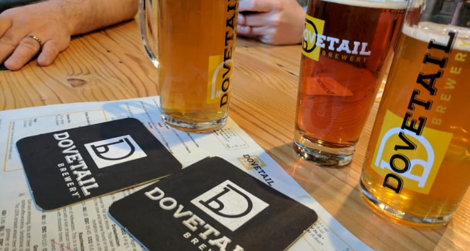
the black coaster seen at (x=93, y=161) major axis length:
10 centimetres
